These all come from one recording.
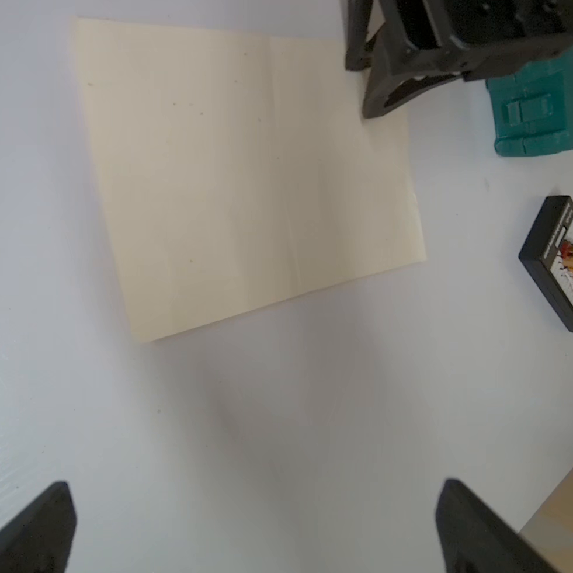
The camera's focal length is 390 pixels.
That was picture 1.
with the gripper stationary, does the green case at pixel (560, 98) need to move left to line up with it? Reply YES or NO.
YES

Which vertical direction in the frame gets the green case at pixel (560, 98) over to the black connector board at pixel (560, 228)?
down

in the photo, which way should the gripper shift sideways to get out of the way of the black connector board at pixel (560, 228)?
left

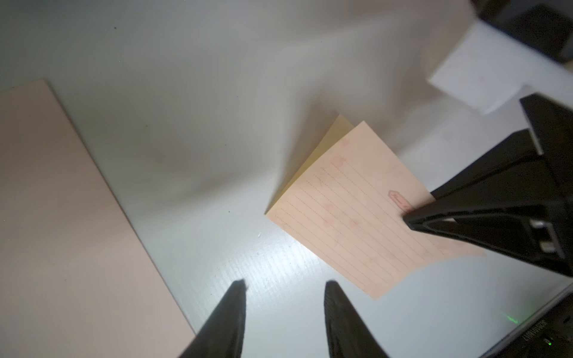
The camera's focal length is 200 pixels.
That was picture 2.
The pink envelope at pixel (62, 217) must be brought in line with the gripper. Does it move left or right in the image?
right

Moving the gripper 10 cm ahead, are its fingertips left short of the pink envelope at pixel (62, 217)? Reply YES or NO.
NO

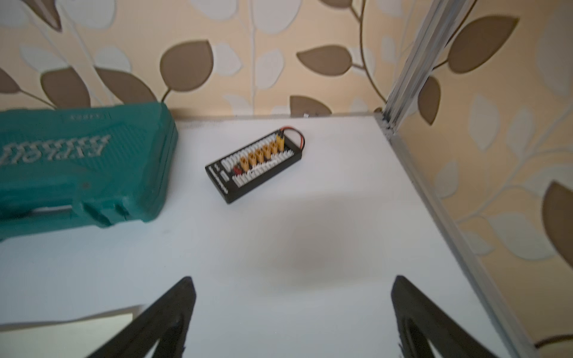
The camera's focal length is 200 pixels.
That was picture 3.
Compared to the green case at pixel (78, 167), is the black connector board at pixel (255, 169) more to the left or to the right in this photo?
right

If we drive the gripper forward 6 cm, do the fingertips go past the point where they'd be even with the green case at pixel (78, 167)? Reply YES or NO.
NO

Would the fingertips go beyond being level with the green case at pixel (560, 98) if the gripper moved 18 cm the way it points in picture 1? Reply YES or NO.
NO

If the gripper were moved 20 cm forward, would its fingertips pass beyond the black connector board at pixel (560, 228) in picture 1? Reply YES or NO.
NO

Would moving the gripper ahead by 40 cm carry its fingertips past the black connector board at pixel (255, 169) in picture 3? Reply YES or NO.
YES

